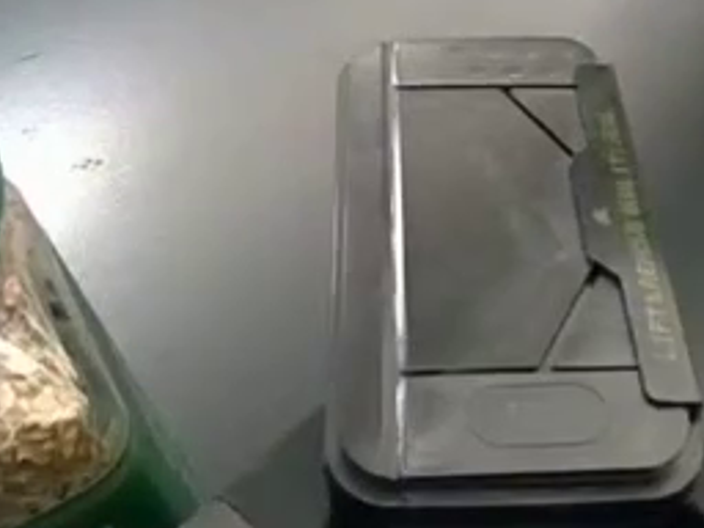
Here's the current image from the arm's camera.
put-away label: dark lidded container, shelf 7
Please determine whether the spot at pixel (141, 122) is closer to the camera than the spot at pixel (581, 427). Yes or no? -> no
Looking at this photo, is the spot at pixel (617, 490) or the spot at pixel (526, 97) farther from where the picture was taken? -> the spot at pixel (526, 97)
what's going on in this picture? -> a dark container with a flap on its lid sits on a grey surface, with a green container holding something pale and crumpled-looking partly in view on the left.
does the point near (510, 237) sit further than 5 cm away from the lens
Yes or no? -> yes
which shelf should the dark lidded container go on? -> shelf 7
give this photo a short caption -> a dark lidded container and part of a green container sit on a grey surface.
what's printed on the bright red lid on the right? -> the lid isn't red, it's dark grey or black
